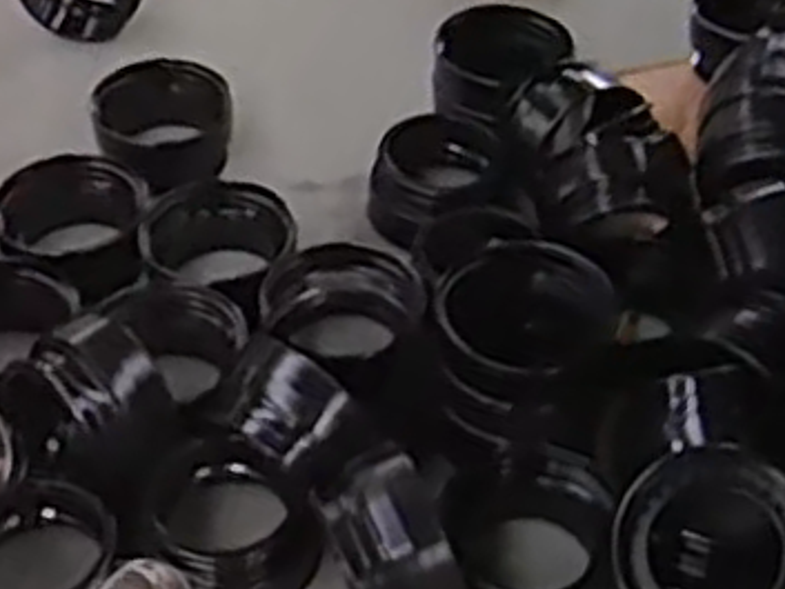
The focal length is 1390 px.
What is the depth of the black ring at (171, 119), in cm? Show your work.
Opposite edges: (92, 126), (233, 126)
Real size ≈ 6.6 cm
Size in pixels = 233 - 92 = 141 px
Distance = focal length * real size / size in pixels = 1390 * 6.6 / 141 = 65.1 cm
